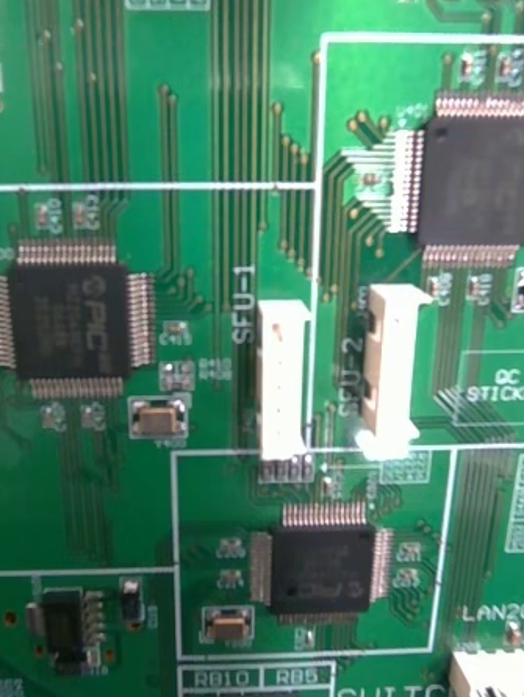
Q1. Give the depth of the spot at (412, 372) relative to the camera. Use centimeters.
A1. It's 6 centimeters away.

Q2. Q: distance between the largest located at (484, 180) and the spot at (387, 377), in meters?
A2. Roughly 0.02 meters.

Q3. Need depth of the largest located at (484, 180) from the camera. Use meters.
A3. Depth: 0.05 meters.

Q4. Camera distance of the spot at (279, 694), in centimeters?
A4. Looks like 6 centimeters.

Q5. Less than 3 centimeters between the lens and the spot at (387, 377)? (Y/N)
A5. N

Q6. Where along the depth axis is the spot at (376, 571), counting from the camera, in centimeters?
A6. Close to 6 centimeters.

